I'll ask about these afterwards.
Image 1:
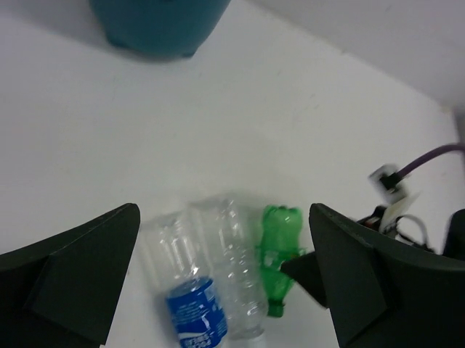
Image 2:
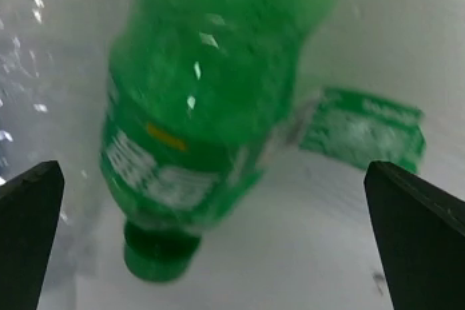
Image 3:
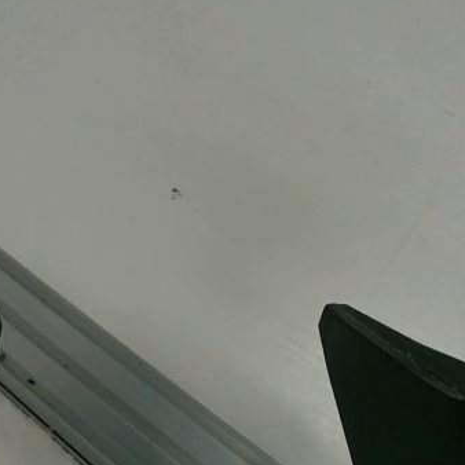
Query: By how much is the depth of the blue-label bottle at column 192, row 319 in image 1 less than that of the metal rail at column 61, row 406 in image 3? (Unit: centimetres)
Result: 7.1
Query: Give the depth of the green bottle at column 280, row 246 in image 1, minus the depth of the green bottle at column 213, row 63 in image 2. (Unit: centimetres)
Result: 26.0
